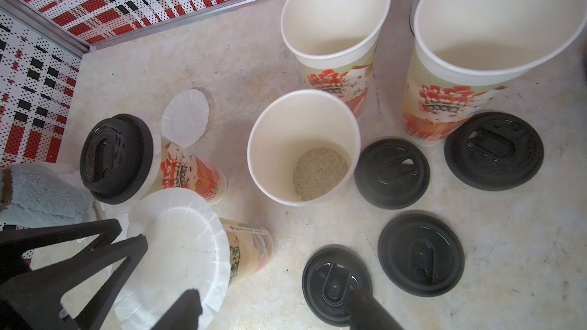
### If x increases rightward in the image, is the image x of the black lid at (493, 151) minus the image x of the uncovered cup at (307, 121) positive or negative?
positive

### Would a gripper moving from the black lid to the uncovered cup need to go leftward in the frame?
yes

